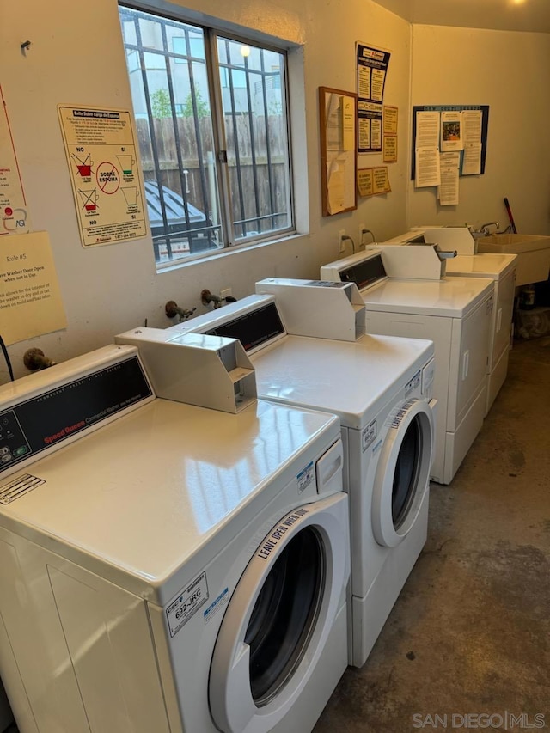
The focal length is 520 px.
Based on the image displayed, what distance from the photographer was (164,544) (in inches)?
36.2

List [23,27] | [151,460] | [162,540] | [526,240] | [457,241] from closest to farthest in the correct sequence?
[162,540], [151,460], [23,27], [457,241], [526,240]

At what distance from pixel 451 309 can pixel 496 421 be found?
1182mm

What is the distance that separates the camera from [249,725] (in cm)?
106

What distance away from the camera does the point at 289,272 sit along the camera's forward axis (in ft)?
9.06

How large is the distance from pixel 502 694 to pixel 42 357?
1.73m

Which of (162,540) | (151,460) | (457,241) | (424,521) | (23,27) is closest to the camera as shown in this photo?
(162,540)

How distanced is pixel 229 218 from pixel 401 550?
1.63 metres

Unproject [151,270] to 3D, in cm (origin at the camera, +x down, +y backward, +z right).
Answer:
(-36, -196, -47)

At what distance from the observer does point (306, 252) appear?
2.88 metres

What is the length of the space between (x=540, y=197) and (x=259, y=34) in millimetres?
3333

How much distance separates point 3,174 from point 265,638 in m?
1.43

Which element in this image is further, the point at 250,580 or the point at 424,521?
the point at 424,521

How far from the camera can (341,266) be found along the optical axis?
2574 millimetres

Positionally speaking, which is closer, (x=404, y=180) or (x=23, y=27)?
(x=23, y=27)

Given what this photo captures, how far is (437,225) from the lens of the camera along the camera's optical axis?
4.21 meters

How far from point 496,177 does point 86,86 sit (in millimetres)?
3700

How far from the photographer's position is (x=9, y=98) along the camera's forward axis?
56.9 inches

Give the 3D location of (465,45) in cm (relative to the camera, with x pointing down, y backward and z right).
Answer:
(-242, -392, 144)

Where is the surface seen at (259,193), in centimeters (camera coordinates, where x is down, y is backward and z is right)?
(-91, -274, -8)

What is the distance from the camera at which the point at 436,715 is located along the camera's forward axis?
59.7 inches

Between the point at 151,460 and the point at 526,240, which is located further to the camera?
the point at 526,240

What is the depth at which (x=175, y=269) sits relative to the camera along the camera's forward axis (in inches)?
81.8
